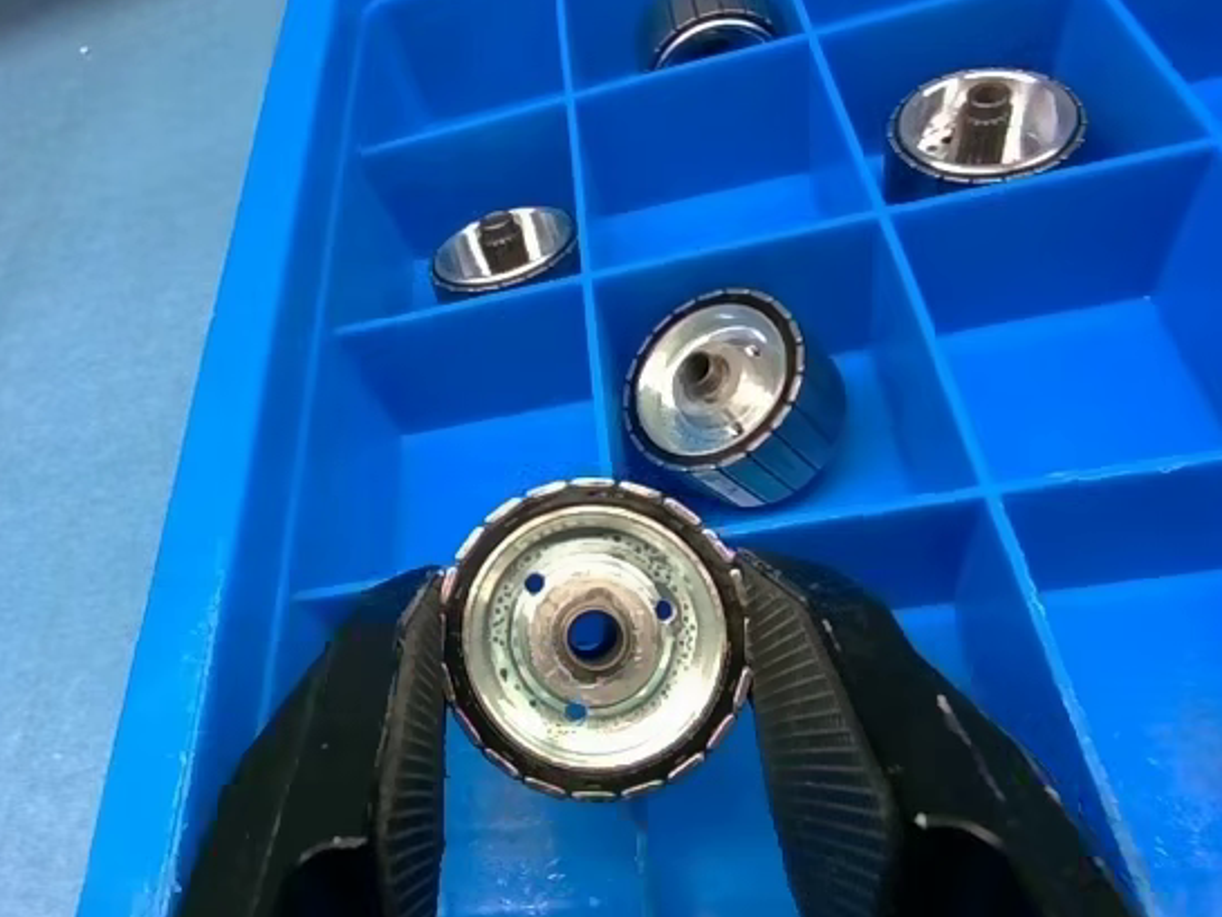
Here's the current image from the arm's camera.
- Is the breadth of the shiny toothed roller located at column 736, row 404 smaller than 9 cm?
= yes
- What's the distance to the shiny toothed roller located at column 736, row 404 from the camera position (cm)?
= 14.6
